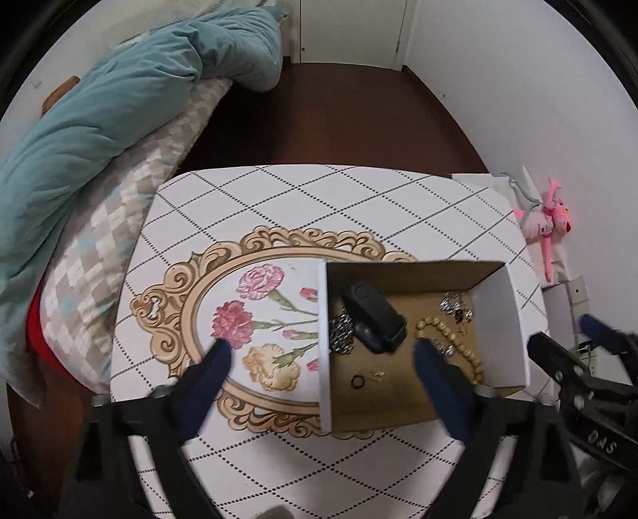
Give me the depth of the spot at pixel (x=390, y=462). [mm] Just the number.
176

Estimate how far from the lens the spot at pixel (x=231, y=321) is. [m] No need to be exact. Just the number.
0.23

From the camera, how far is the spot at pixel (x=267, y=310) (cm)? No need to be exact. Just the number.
23

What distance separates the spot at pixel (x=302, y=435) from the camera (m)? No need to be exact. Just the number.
0.19

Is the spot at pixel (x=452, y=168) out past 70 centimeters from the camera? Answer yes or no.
yes

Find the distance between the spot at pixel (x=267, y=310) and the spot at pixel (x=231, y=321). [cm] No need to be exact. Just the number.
4

